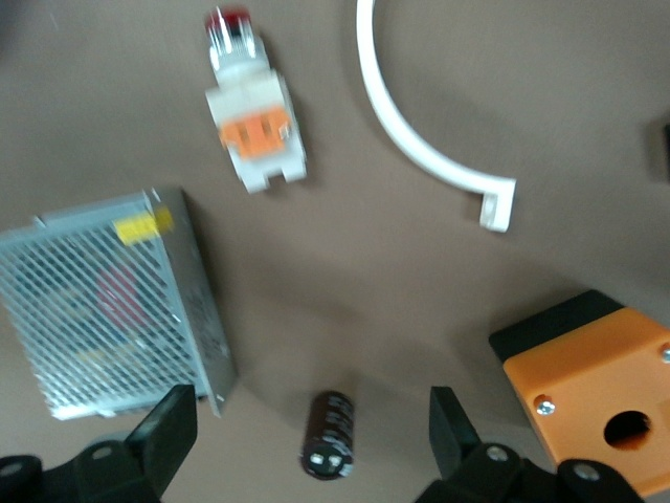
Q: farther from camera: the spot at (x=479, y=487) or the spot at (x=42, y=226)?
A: The spot at (x=42, y=226), by depth.
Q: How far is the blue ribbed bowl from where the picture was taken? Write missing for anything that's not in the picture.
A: missing
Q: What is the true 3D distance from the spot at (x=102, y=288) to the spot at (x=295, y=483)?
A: Straight line: 7.3in.
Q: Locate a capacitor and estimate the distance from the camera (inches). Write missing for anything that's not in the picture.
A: (x=329, y=436), 8.7in
